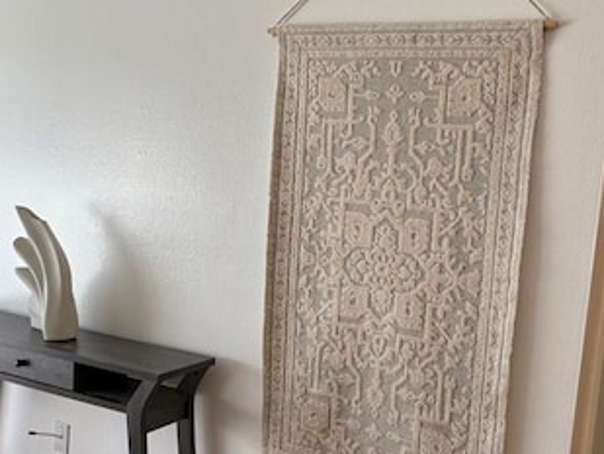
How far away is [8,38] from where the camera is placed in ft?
10.7

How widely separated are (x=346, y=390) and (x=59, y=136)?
1401 millimetres

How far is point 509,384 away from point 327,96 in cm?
93

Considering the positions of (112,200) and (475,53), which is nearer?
(475,53)

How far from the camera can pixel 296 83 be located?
8.68 feet

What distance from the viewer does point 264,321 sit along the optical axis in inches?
108

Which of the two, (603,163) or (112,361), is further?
(112,361)

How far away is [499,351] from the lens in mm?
2399

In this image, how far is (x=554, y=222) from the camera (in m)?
2.35

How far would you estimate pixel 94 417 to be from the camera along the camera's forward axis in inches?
123

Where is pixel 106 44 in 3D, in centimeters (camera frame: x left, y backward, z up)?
(67, -304, 63)

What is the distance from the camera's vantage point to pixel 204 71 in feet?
9.32

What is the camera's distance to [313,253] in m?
2.65

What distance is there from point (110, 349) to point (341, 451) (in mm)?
808

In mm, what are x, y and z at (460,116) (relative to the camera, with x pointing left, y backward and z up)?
(-406, -2422, 286)

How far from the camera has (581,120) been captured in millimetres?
2300

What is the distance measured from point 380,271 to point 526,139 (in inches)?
20.5

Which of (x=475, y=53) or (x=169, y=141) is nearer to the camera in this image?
(x=475, y=53)

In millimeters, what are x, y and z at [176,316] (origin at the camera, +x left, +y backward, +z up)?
(417, -2949, -296)

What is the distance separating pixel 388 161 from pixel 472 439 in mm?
781

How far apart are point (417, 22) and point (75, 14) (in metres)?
1.28
